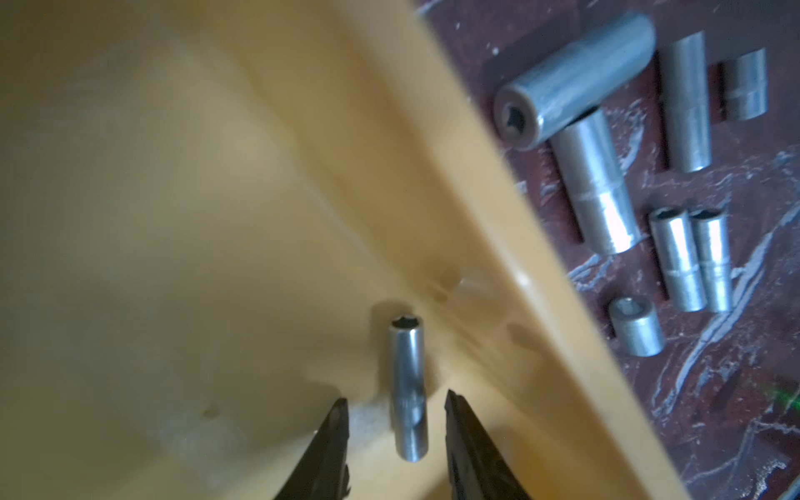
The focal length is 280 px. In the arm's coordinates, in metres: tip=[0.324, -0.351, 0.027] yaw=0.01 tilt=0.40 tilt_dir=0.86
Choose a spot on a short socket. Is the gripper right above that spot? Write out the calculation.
Short socket: at (671, 230)
Where the gripper would land: (399, 408)
Gap right in the picture ≈ 0.118 m
Gap up in the picture ≈ 0.053 m
Picture right, in the arm's axes = (cos(yaw), sin(yaw)) = (cos(0.01), sin(0.01)) = (1.000, 0.010)
Picture up, in the arm's axes = (-sin(yaw), cos(yaw)) = (-0.010, 1.000)
Move = gap right × picture right + gap up × picture up = 0.118 × (1.000, 0.010) + 0.053 × (-0.010, 1.000) = (0.117, 0.054) m
Target = tip + move = (0.324, -0.351) + (0.117, 0.054) = (0.441, -0.297) m
Length of the move = √(0.117² + 0.054²) = 0.129 m
Lined up (within 0.02 m)? 0.129 ≥ 0.02, so no
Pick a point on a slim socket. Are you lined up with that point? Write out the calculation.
Slim socket: at (709, 224)
Where the gripper would land: (399, 408)
Gap right in the picture ≈ 0.141 m
Gap up in the picture ≈ 0.054 m
Picture right, in the arm's axes = (cos(yaw), sin(yaw)) = (cos(0.01), sin(0.01)) = (1.000, 0.010)
Picture up, in the arm's axes = (-sin(yaw), cos(yaw)) = (-0.010, 1.000)
Move = gap right × picture right + gap up × picture up = 0.141 × (1.000, 0.010) + 0.054 × (-0.010, 1.000) = (0.140, 0.055) m
Target = tip + move = (0.324, -0.351) + (0.140, 0.055) = (0.464, -0.296) m
Length of the move = √(0.140² + 0.055²) = 0.150 m
Lined up (within 0.02 m)? 0.150 ≥ 0.02, so no
